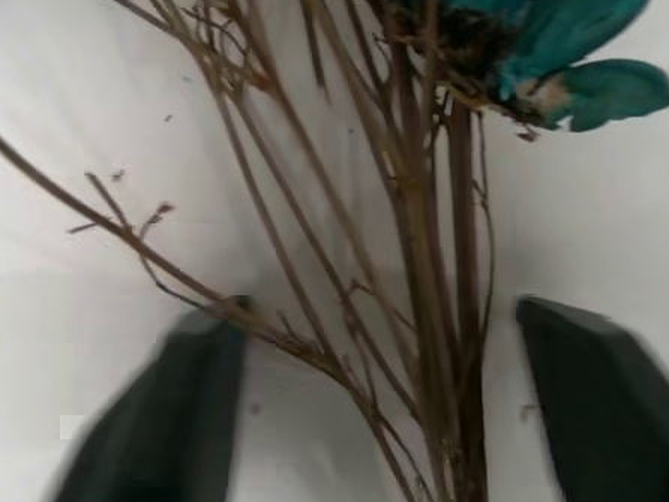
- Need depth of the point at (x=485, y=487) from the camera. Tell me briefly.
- 10.5cm, roughly.
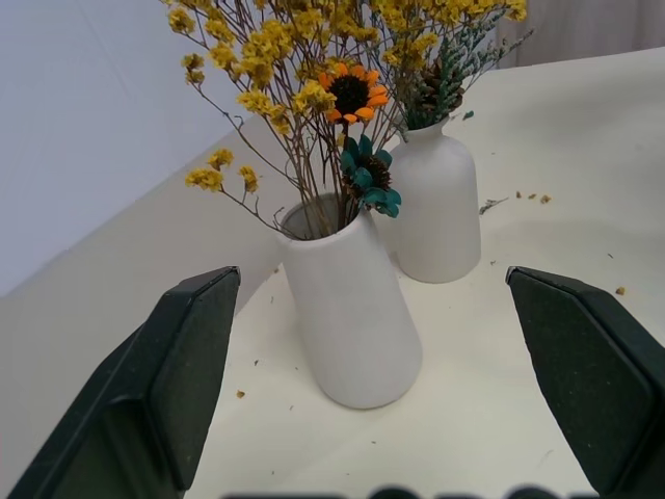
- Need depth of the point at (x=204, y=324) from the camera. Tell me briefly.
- 7.8cm, roughly.
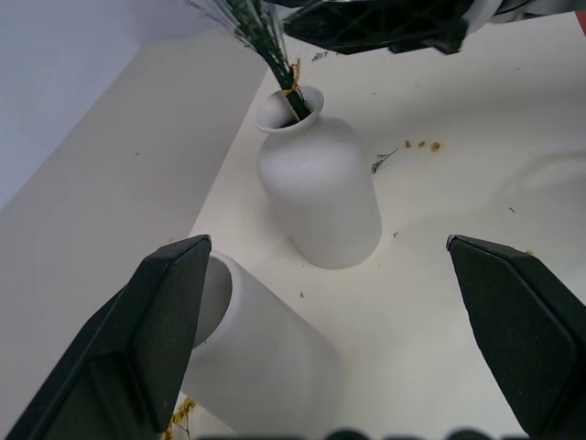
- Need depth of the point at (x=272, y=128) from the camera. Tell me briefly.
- 21.3cm, roughly.
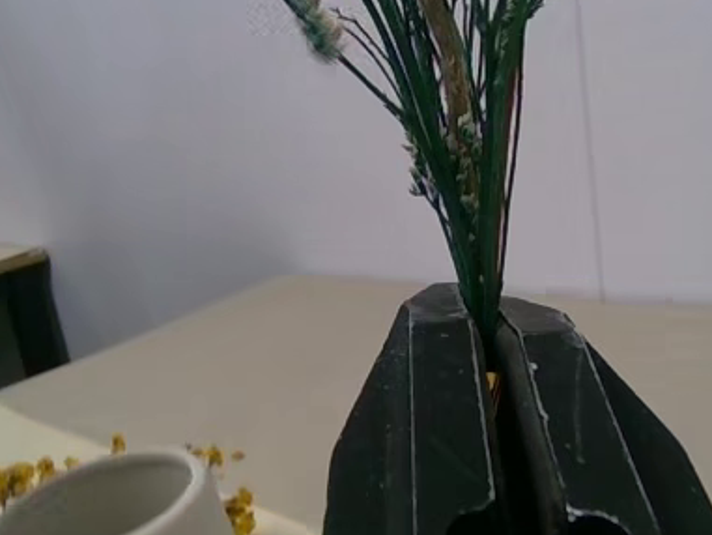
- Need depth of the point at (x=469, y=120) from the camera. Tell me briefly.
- 9.0cm, roughly.
